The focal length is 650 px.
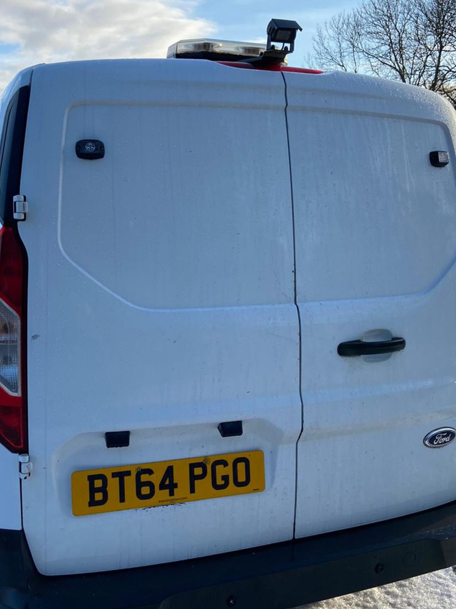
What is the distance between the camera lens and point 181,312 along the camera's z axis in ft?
6.73

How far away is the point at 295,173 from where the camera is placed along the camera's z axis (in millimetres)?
2238

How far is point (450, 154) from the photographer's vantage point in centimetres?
259

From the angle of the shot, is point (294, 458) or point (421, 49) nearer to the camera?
point (294, 458)

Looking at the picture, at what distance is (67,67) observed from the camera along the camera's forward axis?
1993mm

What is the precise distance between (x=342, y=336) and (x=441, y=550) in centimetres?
88

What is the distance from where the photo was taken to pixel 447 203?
2565mm

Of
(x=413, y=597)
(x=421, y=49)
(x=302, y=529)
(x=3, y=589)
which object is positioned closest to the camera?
(x=3, y=589)

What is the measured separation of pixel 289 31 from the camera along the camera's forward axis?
2.31 m

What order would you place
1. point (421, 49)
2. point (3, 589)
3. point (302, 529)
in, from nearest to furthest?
1. point (3, 589)
2. point (302, 529)
3. point (421, 49)

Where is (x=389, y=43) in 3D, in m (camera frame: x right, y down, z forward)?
(8.76, -14.26, 36.28)

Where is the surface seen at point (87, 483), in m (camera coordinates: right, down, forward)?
(-0.43, 0.55, 1.97)

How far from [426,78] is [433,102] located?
36117mm

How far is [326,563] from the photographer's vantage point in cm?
222

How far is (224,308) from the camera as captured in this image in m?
2.11

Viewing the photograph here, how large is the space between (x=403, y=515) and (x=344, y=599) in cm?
68

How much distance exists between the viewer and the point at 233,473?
216cm

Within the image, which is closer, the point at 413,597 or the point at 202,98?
the point at 202,98

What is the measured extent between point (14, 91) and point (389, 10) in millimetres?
38285

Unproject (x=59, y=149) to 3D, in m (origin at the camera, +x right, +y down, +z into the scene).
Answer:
(-0.51, -0.47, 1.95)

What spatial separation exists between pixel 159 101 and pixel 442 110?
1.19 metres

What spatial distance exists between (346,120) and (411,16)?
37.2m
